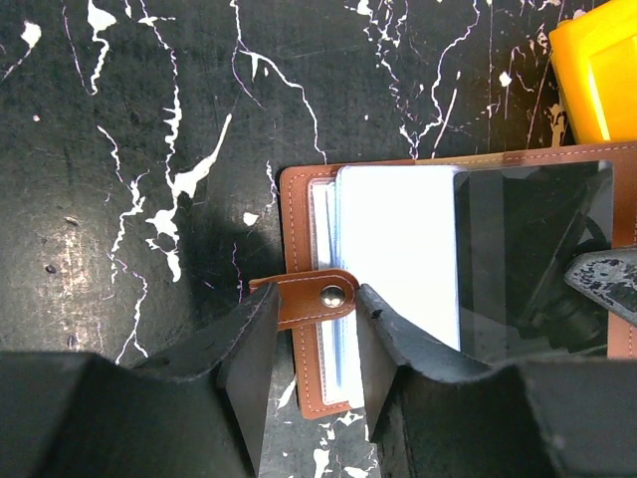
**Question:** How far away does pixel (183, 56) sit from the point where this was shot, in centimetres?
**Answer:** roughly 13.6cm

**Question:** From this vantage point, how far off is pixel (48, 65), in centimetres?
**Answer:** roughly 12.4cm

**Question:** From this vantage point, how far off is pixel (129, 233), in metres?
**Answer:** roughly 0.137m

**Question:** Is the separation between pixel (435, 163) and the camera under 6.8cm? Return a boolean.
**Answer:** false

